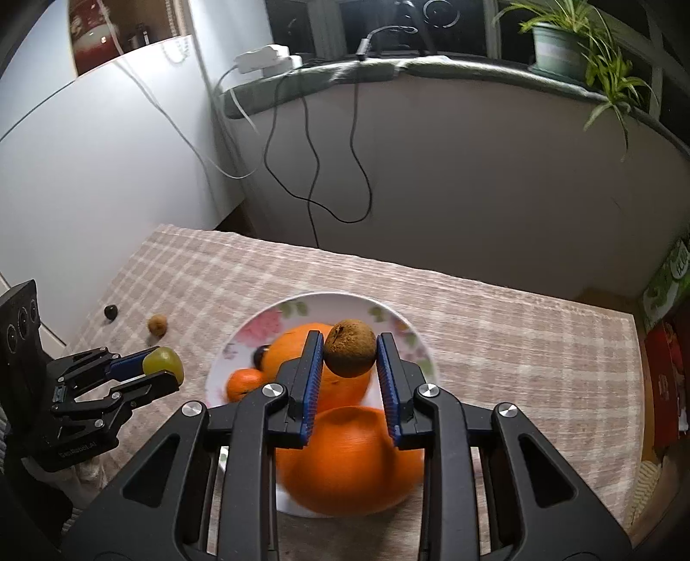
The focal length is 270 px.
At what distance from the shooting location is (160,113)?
395 millimetres

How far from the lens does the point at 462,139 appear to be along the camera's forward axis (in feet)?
1.293

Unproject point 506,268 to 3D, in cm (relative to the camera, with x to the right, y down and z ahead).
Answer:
(37.3, -1.0, 54.3)

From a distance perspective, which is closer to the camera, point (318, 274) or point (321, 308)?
point (321, 308)

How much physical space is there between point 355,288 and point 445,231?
36.5 cm

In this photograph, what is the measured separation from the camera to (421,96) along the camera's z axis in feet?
1.203

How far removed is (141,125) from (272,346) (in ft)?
1.818

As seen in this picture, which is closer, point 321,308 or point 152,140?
point 321,308

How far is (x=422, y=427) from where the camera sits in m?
0.068

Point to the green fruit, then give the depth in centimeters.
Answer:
(163,361), 14.9 centimeters

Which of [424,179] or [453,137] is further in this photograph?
[424,179]

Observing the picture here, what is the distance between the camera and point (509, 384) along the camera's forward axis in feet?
0.580

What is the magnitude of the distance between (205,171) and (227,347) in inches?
21.61

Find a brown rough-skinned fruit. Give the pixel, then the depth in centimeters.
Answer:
(349,354), 11.1 centimeters

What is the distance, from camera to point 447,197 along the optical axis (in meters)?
0.493

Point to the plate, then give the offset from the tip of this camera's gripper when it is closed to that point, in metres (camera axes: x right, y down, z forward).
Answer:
[388, 319], offset (0.032, 0.001, 0.077)

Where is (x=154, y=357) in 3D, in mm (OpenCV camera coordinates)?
(-140, 62, 149)

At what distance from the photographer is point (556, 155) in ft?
1.064

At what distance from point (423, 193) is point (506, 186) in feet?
0.567

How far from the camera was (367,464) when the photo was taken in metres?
0.094
